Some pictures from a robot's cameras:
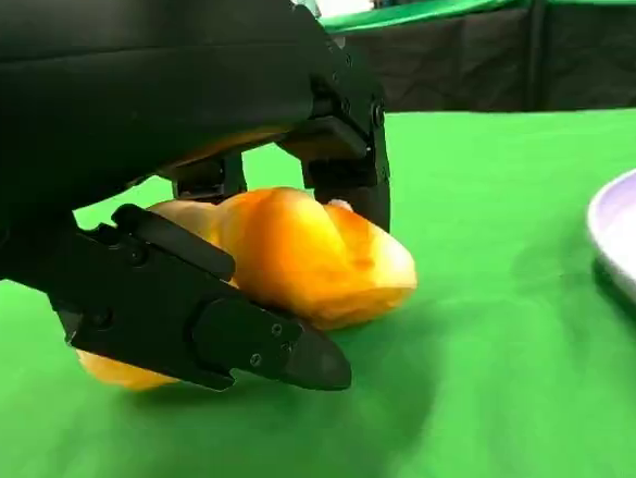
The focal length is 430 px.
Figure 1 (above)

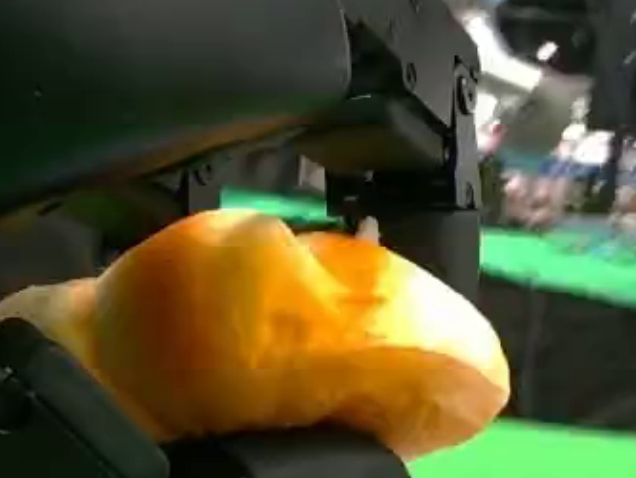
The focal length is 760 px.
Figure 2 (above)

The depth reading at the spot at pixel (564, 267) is 0.932 m.
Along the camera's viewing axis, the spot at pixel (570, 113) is 1.584 m out.
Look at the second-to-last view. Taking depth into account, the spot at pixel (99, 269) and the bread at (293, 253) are 0.059 m apart.
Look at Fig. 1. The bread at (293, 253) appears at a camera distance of 0.128 m.
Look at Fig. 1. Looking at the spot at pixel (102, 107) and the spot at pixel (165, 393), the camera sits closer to the spot at pixel (102, 107).
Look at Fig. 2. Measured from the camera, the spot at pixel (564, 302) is 0.916 m away.
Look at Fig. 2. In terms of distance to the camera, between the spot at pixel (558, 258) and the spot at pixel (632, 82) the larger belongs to the spot at pixel (632, 82).
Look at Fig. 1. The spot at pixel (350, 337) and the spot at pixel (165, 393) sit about 0.075 m from each other.
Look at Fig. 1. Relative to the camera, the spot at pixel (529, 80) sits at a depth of 0.784 m.
